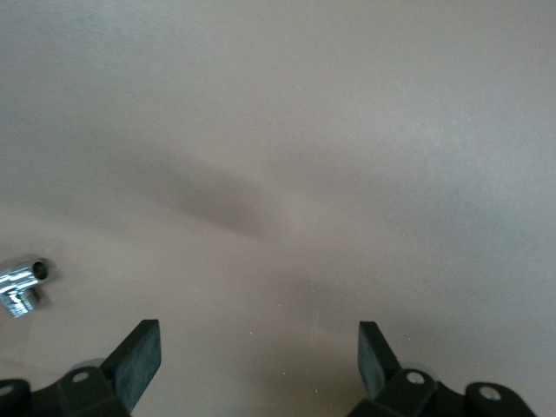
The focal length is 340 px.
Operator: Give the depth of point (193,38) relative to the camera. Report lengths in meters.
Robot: Point (193,38) sits about 0.212 m away.
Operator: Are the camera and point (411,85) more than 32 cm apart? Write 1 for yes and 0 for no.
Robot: 0
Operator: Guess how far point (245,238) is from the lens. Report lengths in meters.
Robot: Close to 0.255 m.
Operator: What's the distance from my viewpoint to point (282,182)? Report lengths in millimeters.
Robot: That's 242 mm.
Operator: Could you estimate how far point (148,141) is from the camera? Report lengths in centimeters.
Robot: It's roughly 23.2 cm from the lens.
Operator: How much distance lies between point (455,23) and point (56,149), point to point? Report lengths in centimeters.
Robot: Around 27.8 cm.
